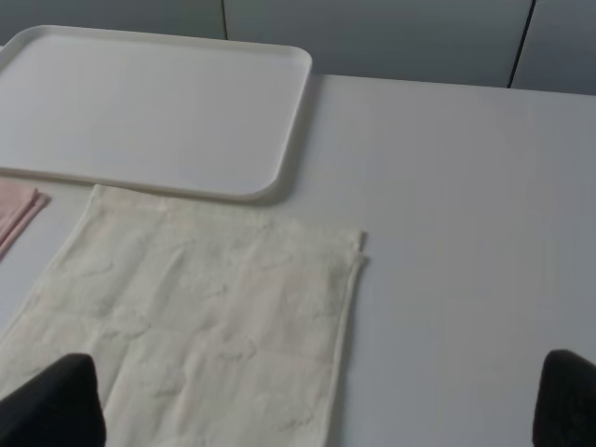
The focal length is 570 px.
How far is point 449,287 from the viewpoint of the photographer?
1.509 ft

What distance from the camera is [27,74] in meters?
0.67

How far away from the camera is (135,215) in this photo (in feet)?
1.68

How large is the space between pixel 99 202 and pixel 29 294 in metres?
0.11

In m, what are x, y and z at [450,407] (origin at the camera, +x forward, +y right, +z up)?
(0.393, 0.103, -0.125)

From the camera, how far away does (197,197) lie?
1.746ft

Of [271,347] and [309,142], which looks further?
[309,142]

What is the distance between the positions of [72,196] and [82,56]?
0.811 ft

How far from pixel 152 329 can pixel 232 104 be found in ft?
0.98

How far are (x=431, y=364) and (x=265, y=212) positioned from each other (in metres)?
0.20

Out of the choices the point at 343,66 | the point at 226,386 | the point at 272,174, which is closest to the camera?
the point at 226,386

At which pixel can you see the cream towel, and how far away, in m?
[206, 318], 0.436 m

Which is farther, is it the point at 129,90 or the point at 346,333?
the point at 129,90

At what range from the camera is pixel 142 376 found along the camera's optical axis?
15.80 inches

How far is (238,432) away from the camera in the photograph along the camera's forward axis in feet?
1.22

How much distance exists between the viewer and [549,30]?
693 mm

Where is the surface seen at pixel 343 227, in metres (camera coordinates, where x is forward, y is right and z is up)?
(0.499, 0.038, -0.002)

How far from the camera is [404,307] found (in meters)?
0.45
